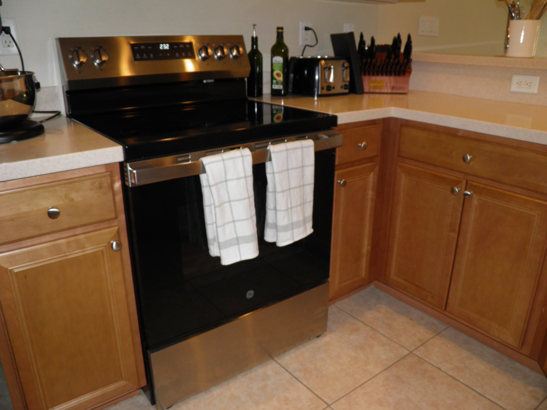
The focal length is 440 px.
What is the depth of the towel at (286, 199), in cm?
146.8
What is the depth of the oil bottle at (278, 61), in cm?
206.6
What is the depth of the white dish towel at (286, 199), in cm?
146.8
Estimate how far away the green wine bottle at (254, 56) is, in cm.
204.2
